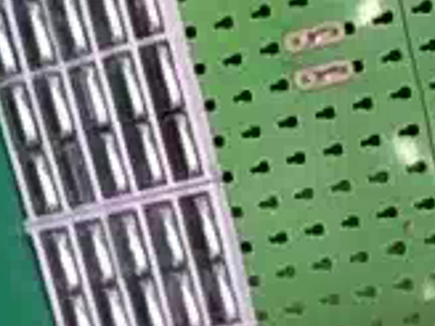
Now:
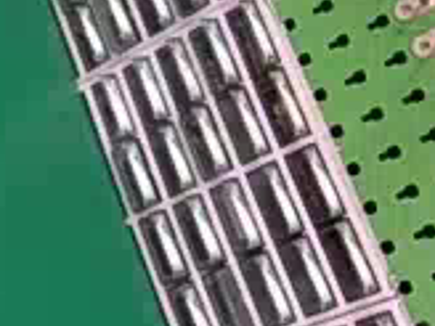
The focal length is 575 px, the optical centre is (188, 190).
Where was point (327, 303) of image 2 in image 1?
[158, 180]
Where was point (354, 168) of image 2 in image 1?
[200, 68]
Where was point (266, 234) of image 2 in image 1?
[114, 115]
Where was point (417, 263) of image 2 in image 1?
[240, 158]
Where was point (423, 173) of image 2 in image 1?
[257, 81]
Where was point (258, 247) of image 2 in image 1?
[106, 126]
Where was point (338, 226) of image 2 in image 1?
[176, 117]
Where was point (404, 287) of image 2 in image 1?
[226, 176]
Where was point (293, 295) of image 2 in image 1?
[130, 170]
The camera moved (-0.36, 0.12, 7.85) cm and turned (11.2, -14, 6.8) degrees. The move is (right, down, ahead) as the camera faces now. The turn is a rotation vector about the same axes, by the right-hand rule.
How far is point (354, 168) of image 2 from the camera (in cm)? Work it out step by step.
Match in image 1: (200, 68)
Lens distortion: small
With the camera's turn undone = (200, 68) rotated by (-11.2, 14, -6.8) degrees = (334, 171)
Disparity in x = 334 - 354 = -20 px
Pixels from centre = 334 - 188 = 146 px
Depth = (focal length * move right - pixels from centre * move ahead) / disparity = (575 * (-0.36) - 146 * 7.85) / (-20) = (-207 - 1146.1) / (-20) = -1353.1 / (-20) = 67.7 cm
